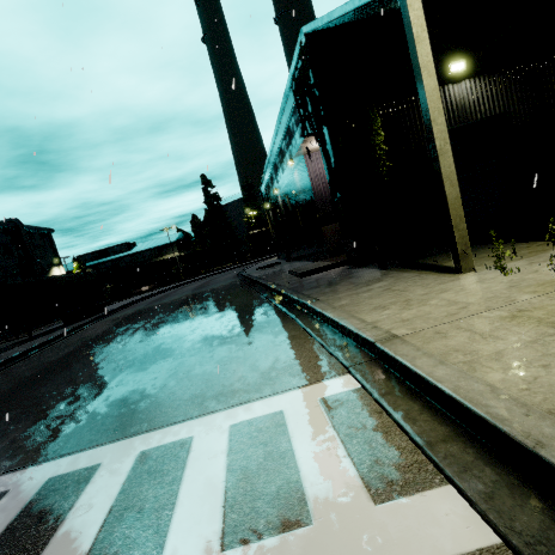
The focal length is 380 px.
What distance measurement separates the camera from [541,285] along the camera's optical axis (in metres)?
5.46

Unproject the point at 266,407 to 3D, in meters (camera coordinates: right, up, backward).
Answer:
(-0.14, -1.56, -4.44)

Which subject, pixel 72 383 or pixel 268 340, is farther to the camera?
pixel 72 383

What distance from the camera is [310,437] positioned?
11.5 ft

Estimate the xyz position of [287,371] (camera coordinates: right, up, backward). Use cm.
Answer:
(14, -139, -548)

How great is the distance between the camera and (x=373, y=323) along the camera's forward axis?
5799 millimetres

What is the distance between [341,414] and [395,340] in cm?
137

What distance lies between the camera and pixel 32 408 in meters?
7.28

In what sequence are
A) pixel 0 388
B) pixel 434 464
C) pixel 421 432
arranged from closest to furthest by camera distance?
pixel 434 464
pixel 421 432
pixel 0 388

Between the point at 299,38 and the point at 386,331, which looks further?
the point at 299,38

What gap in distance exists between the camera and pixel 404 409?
3426 mm

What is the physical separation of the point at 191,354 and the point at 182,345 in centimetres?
150

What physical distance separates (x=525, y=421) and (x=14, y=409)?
8.89 metres

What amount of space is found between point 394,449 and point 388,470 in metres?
0.27

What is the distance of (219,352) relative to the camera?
7.77m

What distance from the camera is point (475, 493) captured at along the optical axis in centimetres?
224

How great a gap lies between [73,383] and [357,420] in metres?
7.50

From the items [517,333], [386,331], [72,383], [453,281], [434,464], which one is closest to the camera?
[434,464]

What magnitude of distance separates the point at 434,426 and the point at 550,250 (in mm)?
6288

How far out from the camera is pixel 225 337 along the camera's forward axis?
9.05 metres

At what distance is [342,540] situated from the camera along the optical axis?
2.21m

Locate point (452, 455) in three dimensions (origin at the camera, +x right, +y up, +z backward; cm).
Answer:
(122, -125, -264)

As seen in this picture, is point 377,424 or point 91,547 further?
point 377,424
